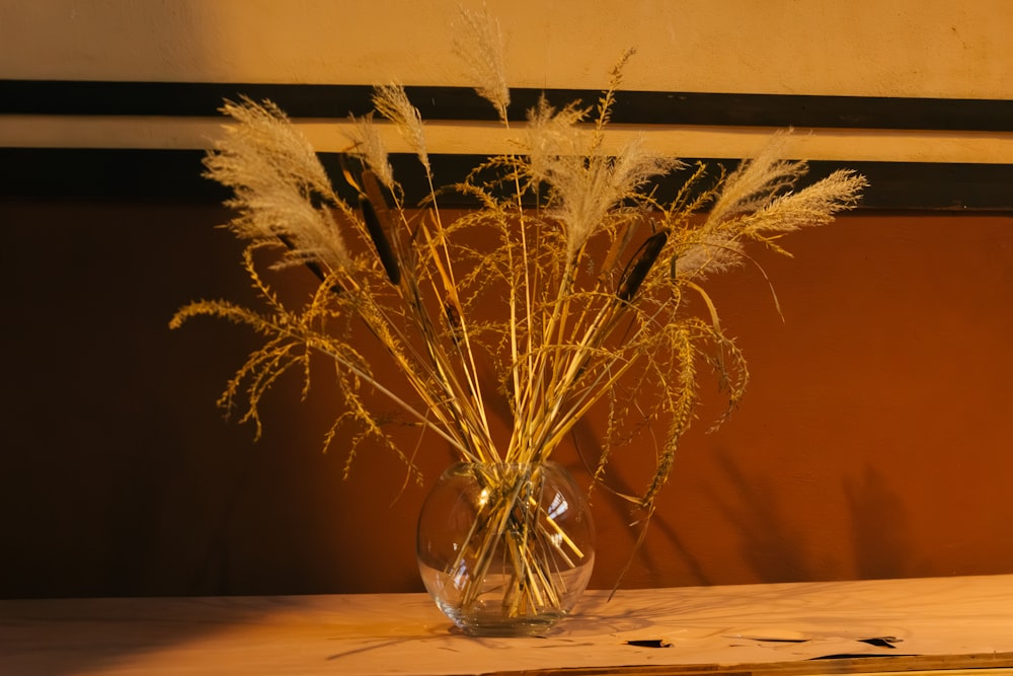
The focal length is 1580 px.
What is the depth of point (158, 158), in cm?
202.4
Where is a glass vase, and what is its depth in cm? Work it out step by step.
Position in the image: (504, 546)
Endpoints: (419, 528), (592, 565)
Apparent size = sqrt((592 - 419)^2 + (565 - 528)^2) = 177 px
Physical size: about 19.0 cm
Distance from the camera = focal length * physical size / apparent size = 1580 * 19.0 / 177 = 169.6 cm
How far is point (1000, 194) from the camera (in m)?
2.149
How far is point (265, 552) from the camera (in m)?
2.028
